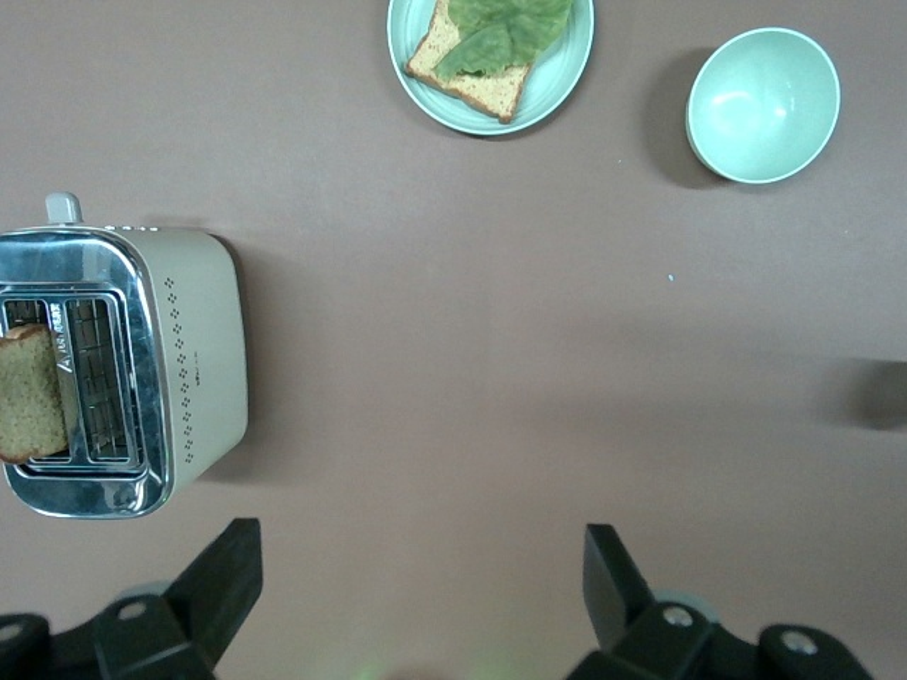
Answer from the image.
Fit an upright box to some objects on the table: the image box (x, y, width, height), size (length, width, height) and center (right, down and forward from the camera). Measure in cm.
1. mint green bowl: [686, 27, 154, 157], [13.0, 12.9, 4.9], [29.0, -22.0, 52.6] cm

